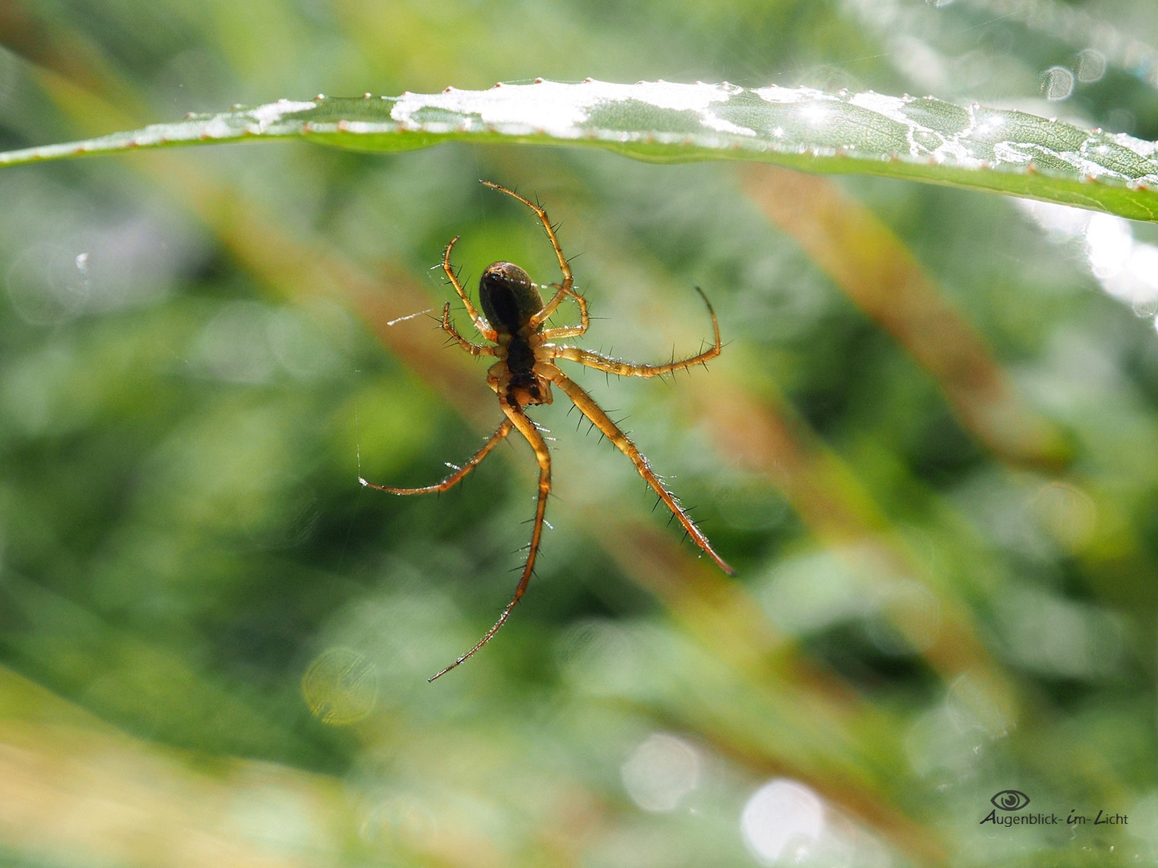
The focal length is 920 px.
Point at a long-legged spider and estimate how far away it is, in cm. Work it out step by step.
Location: (536, 378)
Edge pixels: (494, 184), (505, 622)
Size in pixels = √((505 - 494)² + (622 - 184)²) = 438 px
Physical size ≈ 1.5 cm
Depth = focal length × physical size / size in pixels = 920 × 1.5 / 438 = 3.2 cm
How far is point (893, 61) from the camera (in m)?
0.03
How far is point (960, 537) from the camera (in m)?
0.04
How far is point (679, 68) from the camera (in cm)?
4.0
